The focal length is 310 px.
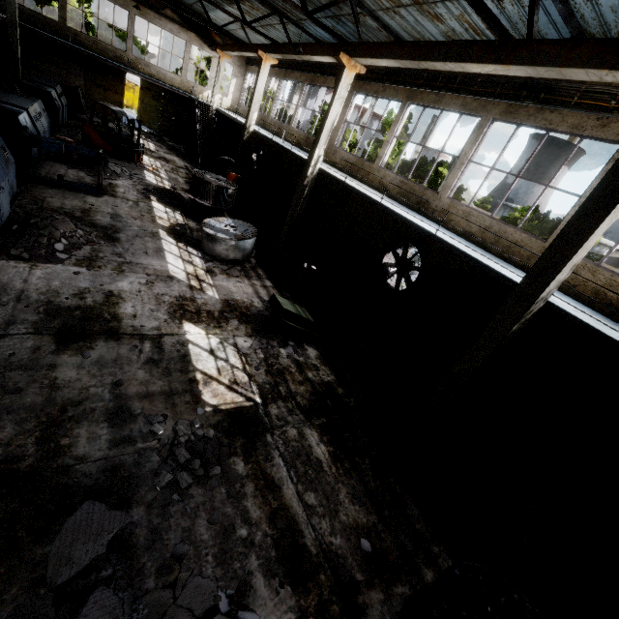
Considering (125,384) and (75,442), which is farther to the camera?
(125,384)

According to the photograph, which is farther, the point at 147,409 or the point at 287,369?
the point at 287,369

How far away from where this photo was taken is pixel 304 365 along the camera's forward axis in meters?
8.23

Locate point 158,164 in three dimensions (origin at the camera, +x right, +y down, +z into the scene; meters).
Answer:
(-9.51, -9.08, 19.44)

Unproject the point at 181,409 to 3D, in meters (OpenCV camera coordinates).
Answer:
(-2.38, 1.86, 5.76)

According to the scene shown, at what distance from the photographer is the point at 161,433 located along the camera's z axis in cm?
523

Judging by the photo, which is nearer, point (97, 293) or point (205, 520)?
point (205, 520)

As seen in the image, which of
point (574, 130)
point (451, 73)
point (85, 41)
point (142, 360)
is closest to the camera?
point (142, 360)

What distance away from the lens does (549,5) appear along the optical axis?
727cm

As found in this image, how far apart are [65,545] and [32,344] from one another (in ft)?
12.2

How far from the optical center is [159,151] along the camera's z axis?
74.5 ft

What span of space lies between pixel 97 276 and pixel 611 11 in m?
13.3

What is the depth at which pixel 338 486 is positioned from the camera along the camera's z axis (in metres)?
5.67

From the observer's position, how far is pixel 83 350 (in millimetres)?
6027

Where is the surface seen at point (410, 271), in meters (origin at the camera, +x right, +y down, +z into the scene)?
(4.13, -1.56, 12.63)

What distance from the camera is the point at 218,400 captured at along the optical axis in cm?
623

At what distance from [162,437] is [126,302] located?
3.98 m

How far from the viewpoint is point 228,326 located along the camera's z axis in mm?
8398

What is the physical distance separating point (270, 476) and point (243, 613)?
178 centimetres

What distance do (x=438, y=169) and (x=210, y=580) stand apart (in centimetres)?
3306

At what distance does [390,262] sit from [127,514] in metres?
12.1

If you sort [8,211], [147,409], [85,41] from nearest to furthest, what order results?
[147,409] < [8,211] < [85,41]

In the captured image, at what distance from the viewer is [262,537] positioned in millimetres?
4520
